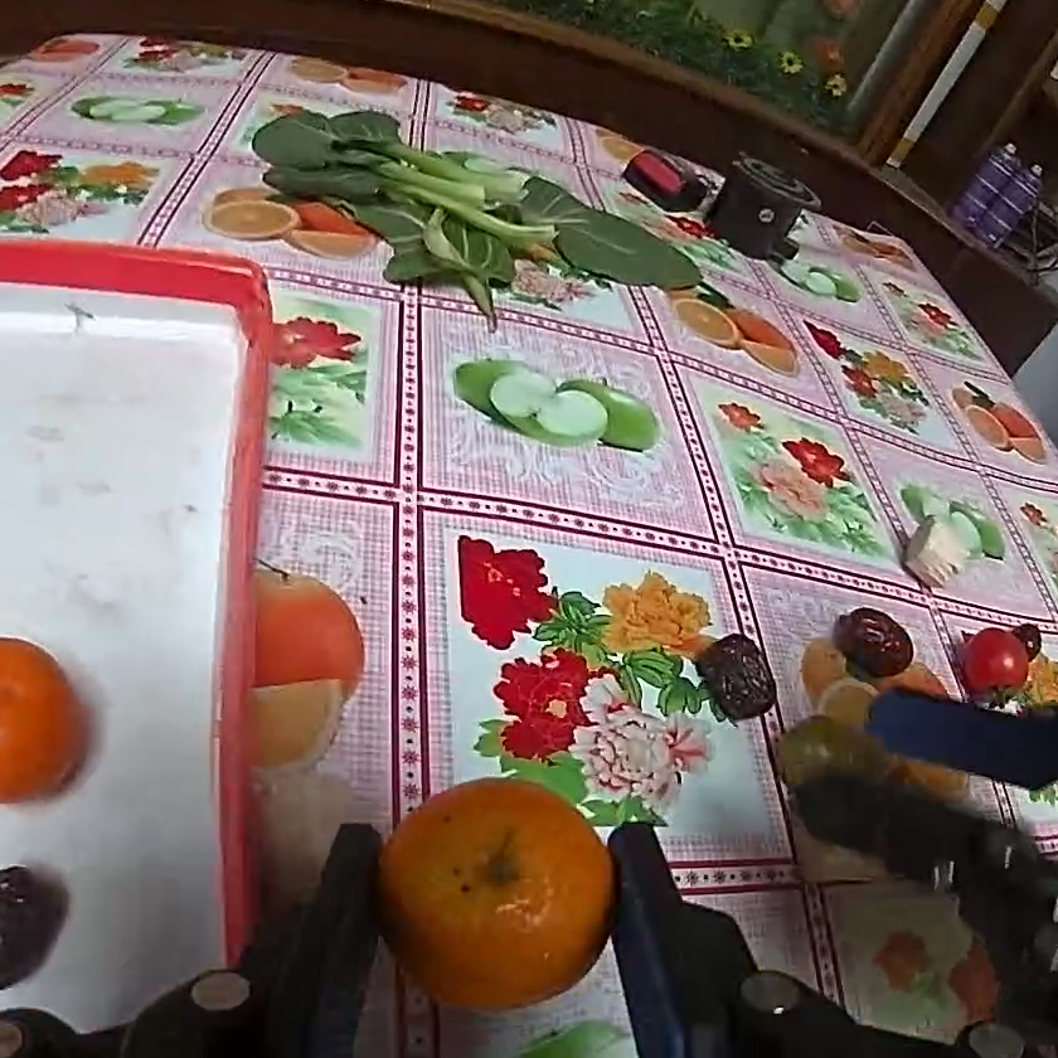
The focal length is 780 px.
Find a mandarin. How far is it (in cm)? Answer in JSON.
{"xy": [496, 892], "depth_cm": 9.9}
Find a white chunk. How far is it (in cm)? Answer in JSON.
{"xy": [940, 546], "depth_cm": 30.3}
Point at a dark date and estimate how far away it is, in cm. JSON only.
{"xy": [8, 923], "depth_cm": 12.5}
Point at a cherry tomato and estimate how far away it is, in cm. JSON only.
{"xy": [996, 659], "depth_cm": 27.6}
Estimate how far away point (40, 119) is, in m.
0.323
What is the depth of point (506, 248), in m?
0.352
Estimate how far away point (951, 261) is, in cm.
116.5
